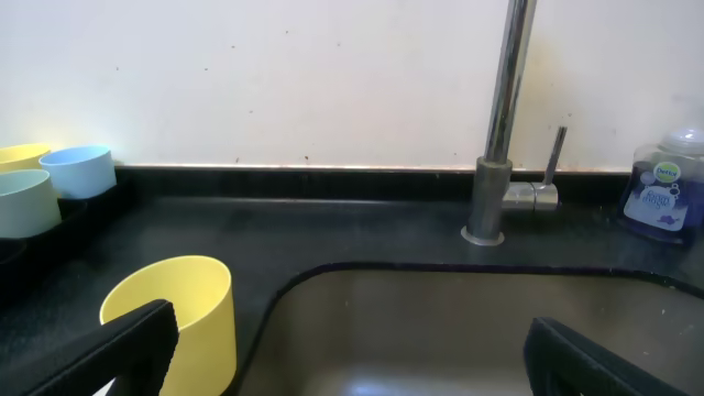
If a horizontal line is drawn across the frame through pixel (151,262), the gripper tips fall below it.
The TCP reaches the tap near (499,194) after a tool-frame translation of 15.4 centimetres right, 9.9 centimetres down and 27.5 centimetres forward.
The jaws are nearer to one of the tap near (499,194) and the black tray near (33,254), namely the tap.
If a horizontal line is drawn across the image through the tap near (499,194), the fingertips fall below it.
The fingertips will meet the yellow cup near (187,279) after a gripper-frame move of 12.6 centimetres left, 10.4 centimetres down and 13.9 centimetres forward.
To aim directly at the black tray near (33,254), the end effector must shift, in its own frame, down.
